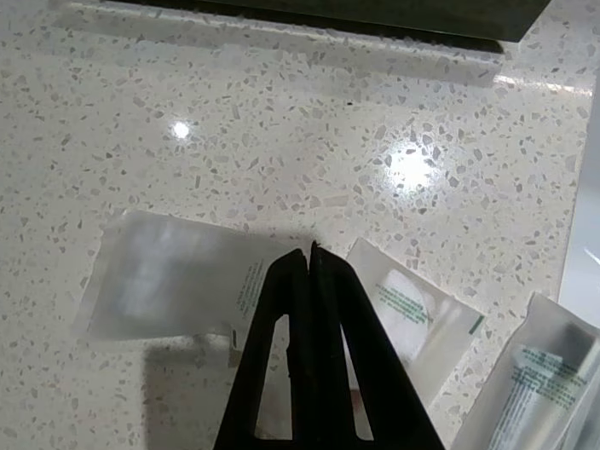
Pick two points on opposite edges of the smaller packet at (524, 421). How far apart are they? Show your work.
Real span ≈ 3.9 cm
Endpoints: (478, 395), (560, 441)
Span in the image = √((560 − 478)² + (441 − 395)²) = 94 px
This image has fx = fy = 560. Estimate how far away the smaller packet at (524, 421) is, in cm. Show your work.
Depth = focal length × real span / span in the image = 560 × 3.9 / 94 = 23.2 cm
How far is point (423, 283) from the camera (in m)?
0.25
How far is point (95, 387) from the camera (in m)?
0.27
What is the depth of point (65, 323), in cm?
26.7
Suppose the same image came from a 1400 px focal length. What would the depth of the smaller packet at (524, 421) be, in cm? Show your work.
Depth = focal length × real span / span in the image = 1400 × 3.9 / 94 = 58.1 cm
